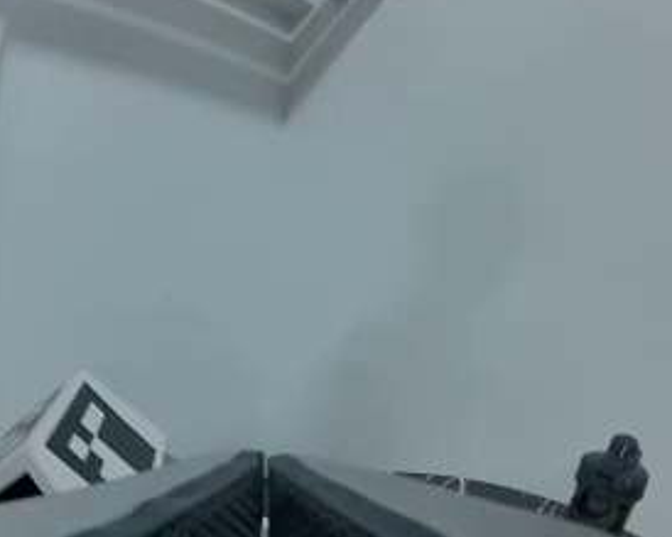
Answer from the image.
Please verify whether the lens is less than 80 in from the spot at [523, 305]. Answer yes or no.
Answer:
yes
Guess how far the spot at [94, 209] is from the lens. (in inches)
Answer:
33.8 in
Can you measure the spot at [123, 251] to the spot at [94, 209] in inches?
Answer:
5.8 in
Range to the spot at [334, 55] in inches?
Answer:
47.2 in
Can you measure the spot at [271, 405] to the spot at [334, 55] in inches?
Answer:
50.9 in
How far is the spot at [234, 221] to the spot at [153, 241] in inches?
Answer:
11.8 in
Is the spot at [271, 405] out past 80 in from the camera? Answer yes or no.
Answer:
no
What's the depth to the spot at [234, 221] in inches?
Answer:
47.7 in
